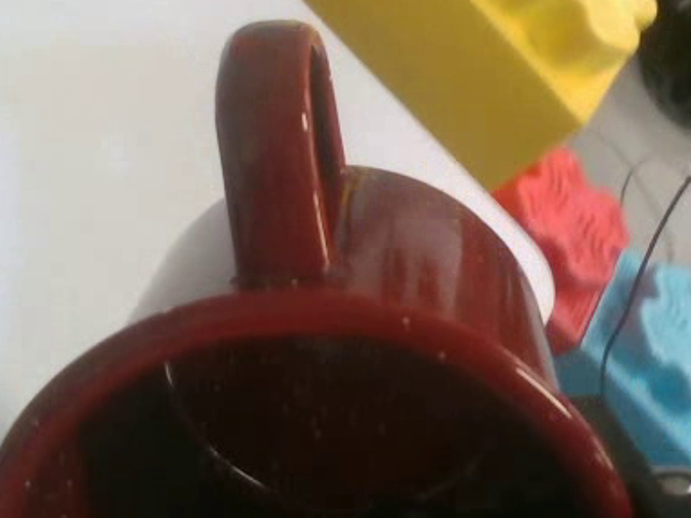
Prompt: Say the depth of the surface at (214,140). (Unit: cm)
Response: 43.5

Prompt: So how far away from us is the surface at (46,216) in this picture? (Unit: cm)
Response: 37.5

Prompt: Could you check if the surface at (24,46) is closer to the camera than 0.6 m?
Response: yes

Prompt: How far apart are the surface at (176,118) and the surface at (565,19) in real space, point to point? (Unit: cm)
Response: 43.5

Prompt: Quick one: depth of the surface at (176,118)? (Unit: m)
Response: 0.429

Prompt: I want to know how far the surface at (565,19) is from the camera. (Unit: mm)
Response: 783

